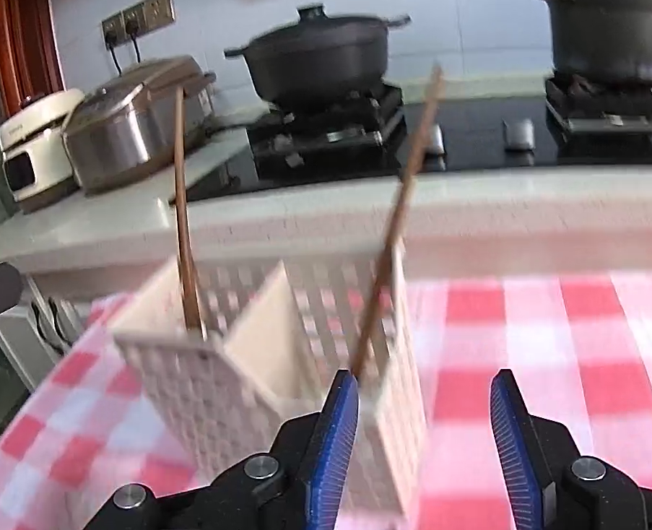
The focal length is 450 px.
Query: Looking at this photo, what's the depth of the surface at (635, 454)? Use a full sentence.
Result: From the viewpoint of this photo, the surface at (635, 454) is 8.5in away.
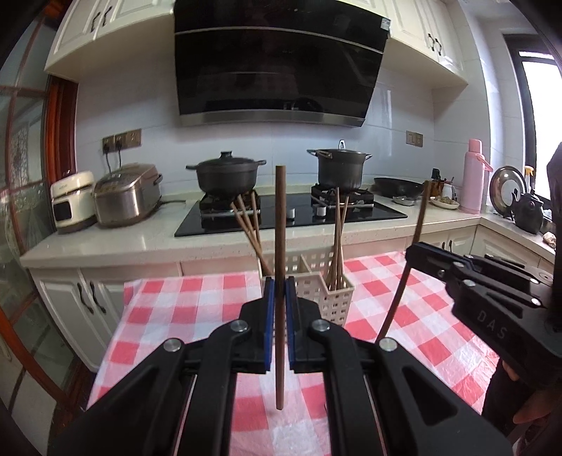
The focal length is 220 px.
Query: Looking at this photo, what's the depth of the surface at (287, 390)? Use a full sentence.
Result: From the viewpoint of this photo, the surface at (287, 390) is 10.0in away.
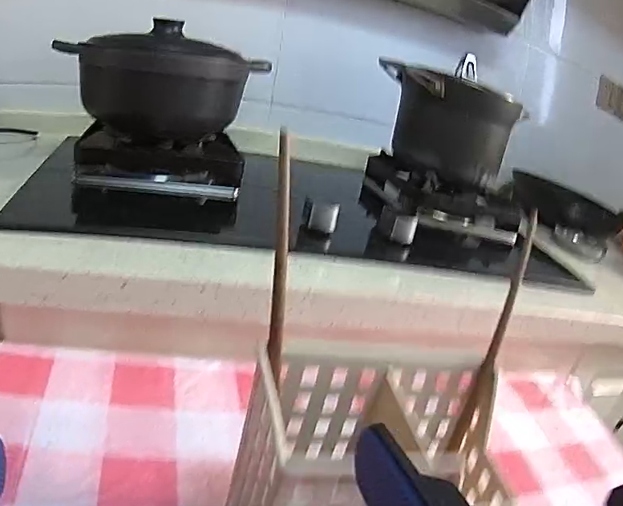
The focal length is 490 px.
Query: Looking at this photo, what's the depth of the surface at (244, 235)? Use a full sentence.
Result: From the viewpoint of this photo, the surface at (244, 235) is 20.5in away.
